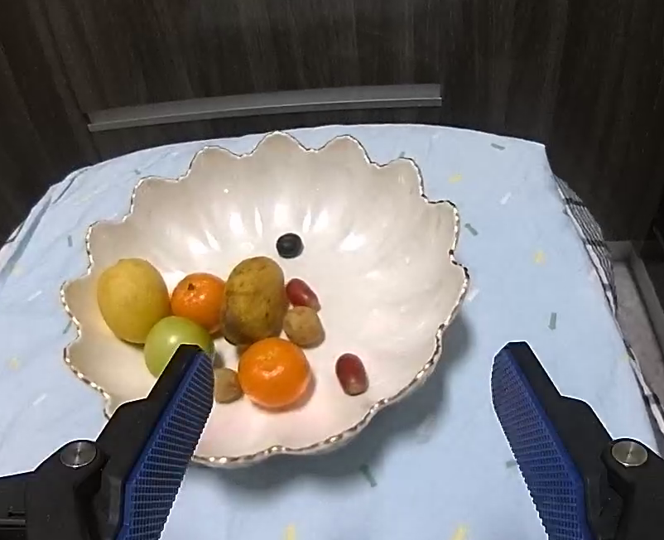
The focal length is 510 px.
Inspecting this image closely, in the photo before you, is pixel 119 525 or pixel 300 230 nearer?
pixel 119 525

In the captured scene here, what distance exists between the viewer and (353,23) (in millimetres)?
626

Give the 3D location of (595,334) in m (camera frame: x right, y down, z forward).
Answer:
(0.185, 0.049, 0.325)

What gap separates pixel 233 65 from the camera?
2.251 ft

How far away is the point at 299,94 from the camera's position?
2.343ft

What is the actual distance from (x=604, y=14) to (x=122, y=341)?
0.699 metres

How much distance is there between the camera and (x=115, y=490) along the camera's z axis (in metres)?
0.072

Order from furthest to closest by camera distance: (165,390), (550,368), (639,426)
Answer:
(550,368) → (639,426) → (165,390)

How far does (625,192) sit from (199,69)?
2.450ft

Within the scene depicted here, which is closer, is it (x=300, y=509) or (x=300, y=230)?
(x=300, y=509)

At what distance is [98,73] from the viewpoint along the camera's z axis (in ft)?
2.292

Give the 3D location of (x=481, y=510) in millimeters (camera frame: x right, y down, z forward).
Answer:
(85, 143, 267)

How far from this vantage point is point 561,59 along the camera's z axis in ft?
2.067

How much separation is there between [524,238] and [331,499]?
0.255 metres

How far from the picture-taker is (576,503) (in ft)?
0.224

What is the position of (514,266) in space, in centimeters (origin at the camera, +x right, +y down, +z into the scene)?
(14.3, -0.1, 38.4)

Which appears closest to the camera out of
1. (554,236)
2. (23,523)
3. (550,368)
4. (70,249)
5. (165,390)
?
(23,523)

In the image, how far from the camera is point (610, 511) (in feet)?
0.214

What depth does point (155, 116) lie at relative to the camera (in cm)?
74.7

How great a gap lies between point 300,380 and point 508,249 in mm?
201

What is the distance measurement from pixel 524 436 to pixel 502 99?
0.694 meters

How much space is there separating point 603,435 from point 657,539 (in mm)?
27

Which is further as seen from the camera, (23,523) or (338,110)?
(338,110)
